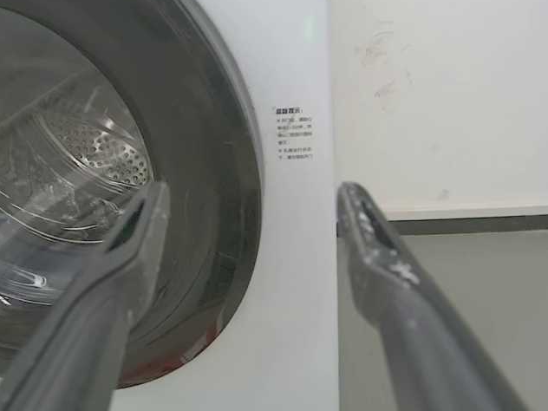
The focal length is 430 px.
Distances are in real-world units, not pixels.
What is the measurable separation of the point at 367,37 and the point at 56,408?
96.0 cm

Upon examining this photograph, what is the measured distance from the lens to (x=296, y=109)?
0.362 m

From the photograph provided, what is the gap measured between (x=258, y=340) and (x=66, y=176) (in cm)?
29.6

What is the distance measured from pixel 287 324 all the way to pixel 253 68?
0.939 feet

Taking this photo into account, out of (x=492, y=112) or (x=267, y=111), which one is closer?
(x=267, y=111)

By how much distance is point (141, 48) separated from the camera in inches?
11.86

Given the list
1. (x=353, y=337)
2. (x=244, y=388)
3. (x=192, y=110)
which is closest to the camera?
(x=192, y=110)

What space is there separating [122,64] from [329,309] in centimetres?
32.2

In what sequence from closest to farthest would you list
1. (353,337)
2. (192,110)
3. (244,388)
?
(192,110) → (244,388) → (353,337)

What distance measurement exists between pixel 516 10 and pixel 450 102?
216 mm

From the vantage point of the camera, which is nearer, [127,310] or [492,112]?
[127,310]

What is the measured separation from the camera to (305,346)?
1.659 feet

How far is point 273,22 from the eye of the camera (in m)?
0.329

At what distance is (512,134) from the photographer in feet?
3.190

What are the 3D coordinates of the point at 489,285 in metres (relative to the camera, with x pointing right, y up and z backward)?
(0.457, -0.170, -0.950)

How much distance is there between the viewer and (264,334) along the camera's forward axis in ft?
1.634

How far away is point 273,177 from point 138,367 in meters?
0.261

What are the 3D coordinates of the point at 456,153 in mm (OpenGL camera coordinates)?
(421, 121, -1011)

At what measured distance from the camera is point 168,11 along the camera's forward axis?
0.915 ft

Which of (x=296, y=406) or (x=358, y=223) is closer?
(x=358, y=223)

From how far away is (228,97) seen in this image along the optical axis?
0.309 m

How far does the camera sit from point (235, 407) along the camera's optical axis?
0.570 m

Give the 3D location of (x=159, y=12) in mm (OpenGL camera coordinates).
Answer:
(-79, 133, -279)
